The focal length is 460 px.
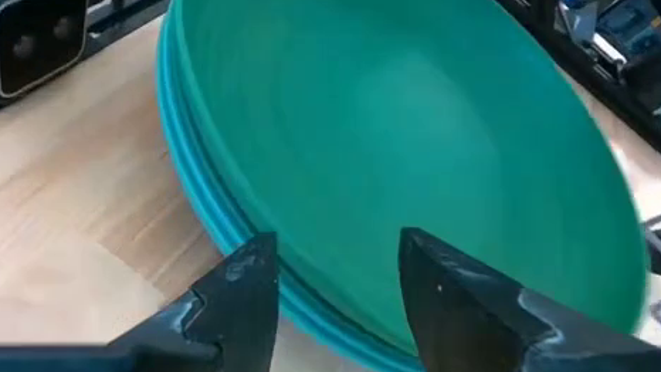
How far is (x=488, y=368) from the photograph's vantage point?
0.227 ft

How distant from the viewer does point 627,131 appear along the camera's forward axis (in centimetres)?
50.5

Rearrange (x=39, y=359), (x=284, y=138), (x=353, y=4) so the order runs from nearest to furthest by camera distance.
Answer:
(x=39, y=359)
(x=284, y=138)
(x=353, y=4)

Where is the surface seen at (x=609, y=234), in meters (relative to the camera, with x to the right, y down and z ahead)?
(0.137, 0.024, 0.240)

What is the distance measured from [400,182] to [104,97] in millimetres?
144

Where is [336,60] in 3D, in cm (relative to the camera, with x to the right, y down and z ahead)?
(0.3, -6.8, 24.9)

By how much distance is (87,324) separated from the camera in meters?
0.146

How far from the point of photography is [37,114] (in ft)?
0.562

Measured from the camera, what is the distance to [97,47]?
0.660 feet

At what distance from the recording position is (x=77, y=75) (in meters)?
0.189

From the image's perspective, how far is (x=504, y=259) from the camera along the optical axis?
9.28 inches

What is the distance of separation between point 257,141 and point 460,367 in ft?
0.449

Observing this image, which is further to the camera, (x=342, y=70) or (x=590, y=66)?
(x=590, y=66)

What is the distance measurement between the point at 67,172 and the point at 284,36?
0.396 feet

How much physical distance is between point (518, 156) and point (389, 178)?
0.299 feet

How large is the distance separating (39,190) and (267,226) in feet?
0.301

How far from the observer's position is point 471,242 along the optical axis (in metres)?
0.236

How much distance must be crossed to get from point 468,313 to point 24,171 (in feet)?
0.522

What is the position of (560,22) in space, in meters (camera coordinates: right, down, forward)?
(0.239, -0.171, 0.499)

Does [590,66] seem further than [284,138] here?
Yes

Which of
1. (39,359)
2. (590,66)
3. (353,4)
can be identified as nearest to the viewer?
(39,359)

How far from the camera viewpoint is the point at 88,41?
0.657 feet

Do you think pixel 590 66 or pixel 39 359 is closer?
pixel 39 359
